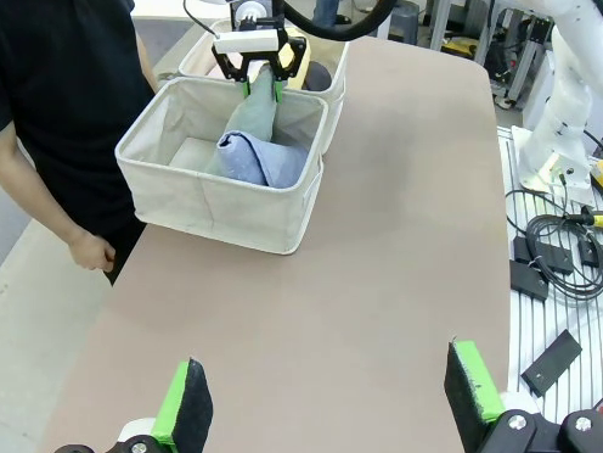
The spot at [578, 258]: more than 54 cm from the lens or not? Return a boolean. true
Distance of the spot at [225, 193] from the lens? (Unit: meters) about 0.583 m
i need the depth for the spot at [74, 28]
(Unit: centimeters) about 60.1 cm
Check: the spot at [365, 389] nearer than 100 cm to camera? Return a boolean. true
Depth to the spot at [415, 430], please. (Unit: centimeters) about 51.7 cm
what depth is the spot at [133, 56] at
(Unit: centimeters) about 78.1 cm
